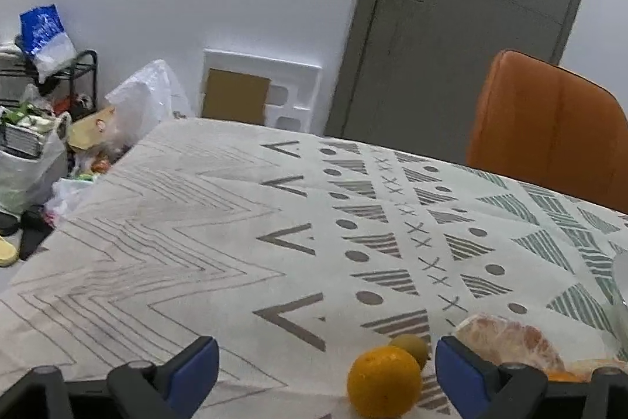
Query: width check, the orange seen at <384, 379> vs 50 millimeters: is it wider
Result: Nope.
Query: Guess how far the orange seen at <384, 379> is from the lens. (in millimetres)
Result: 203
